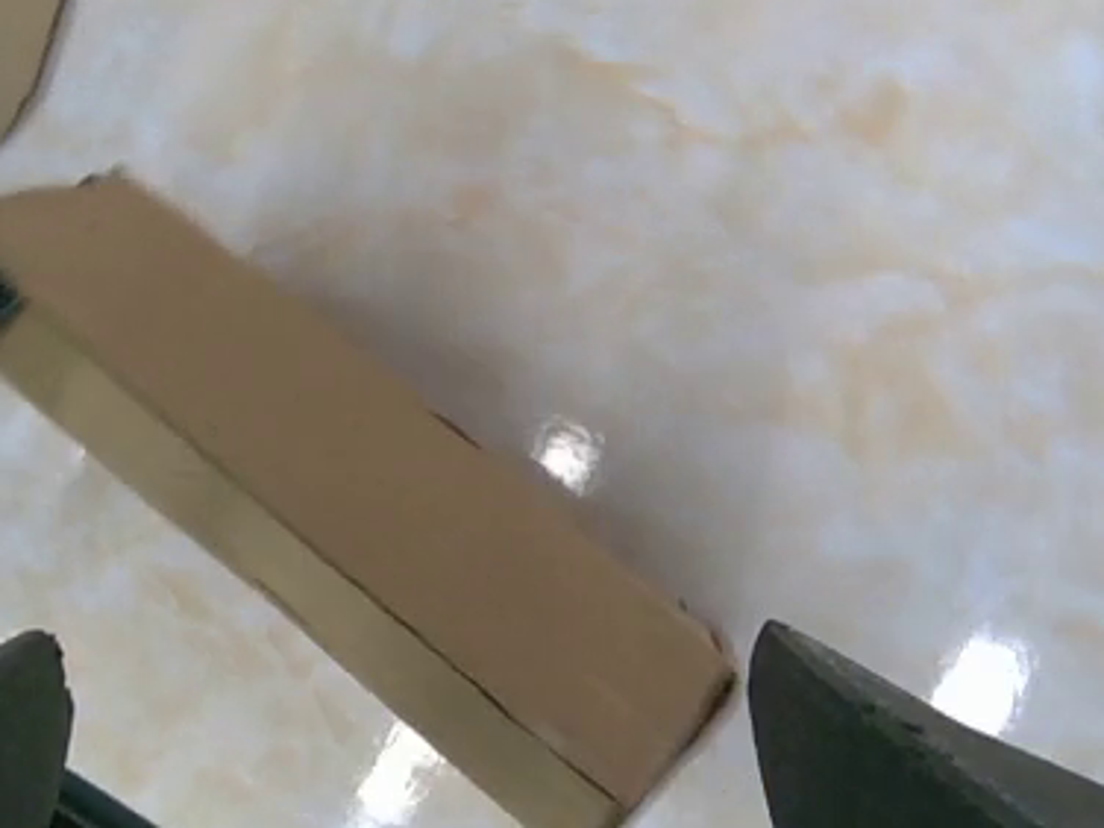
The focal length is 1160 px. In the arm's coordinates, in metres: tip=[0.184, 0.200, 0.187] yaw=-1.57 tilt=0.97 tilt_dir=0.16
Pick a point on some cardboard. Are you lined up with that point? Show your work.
Cardboard: at (424, 556)
Where the gripper would land, going straight down: (504, 628)
Gap right in the image ≈ -0.016 m
Gap up in the image ≈ 0.013 m
Image right, in the arm's axes = (cos(yaw), sin(yaw)) = (cos(-1.57), sin(-1.57)) = (0.001, -1.000)
Image up, in the arm's axes = (-sin(yaw), cos(yaw)) = (1.000, 0.001)
Move = gap right × image right + gap up × image up = -0.016 × (0.001, -1.000) + 0.013 × (1.000, 0.001) = (0.013, 0.016) m
New position = tip + move = (0.184, 0.200) + (0.013, 0.016) = (0.197, 0.216) m
Length of the move = √(0.013² + 0.016²) = 0.021 m
Lined up (within 0.02 m)? 0.021 ≥ 0.02, so no
